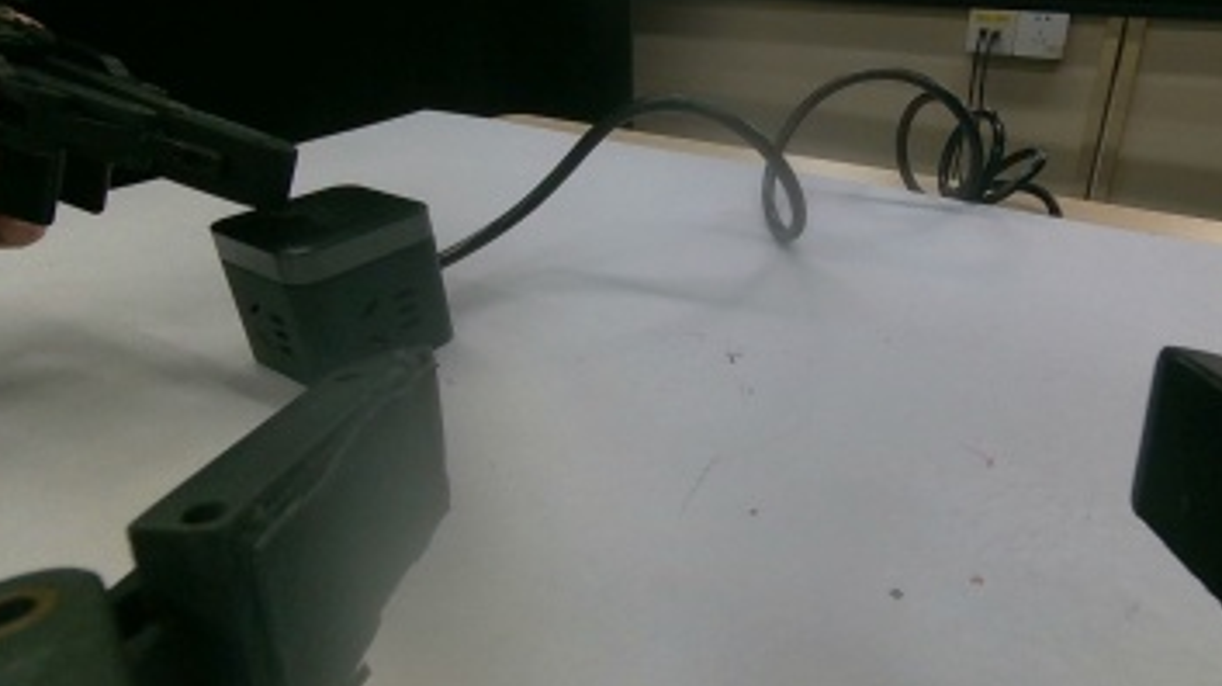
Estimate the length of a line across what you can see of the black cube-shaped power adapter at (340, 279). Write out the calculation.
Physical size ≈ 7.0 cm
Opposite edges: (241, 307), (434, 253)
Apparent size = √((434 − 241)² + (307 − 253)²) = 200 px
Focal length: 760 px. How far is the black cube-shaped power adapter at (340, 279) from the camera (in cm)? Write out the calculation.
Distance = focal length × physical size / apparent size = 760 × 7.0 / 200 = 26.6 cm
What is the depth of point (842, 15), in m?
1.528
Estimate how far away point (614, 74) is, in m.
1.484
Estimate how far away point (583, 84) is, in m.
1.417
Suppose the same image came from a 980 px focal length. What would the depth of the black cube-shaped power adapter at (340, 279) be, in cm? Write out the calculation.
Distance = focal length × physical size / apparent size = 980 × 7.0 / 200 = 34.3 cm
